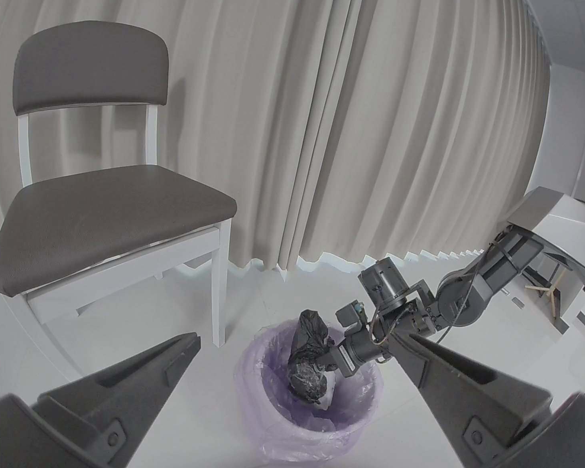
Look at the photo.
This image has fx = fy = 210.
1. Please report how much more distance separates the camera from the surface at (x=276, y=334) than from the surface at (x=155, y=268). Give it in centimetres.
9.7 cm
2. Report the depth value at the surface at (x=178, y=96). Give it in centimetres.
52.6 cm
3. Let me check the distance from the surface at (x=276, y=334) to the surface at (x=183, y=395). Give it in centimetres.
31.1 cm
